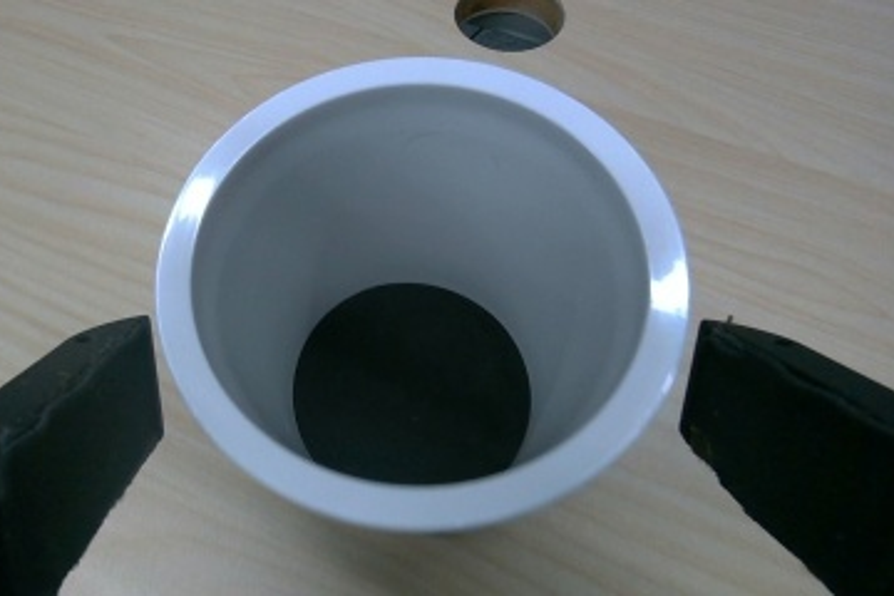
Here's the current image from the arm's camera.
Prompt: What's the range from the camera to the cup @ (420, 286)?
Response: around 7.4 in

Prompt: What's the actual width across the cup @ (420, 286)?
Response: around 4.1 in

